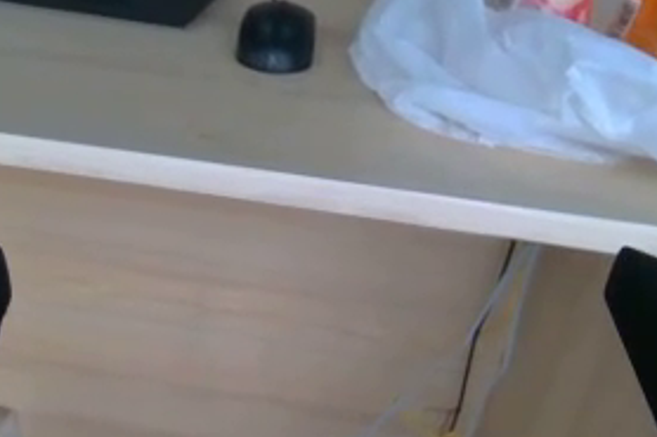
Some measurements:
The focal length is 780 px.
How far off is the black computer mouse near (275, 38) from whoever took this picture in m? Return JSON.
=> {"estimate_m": 0.512}
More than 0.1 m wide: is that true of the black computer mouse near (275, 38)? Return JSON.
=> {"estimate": false}
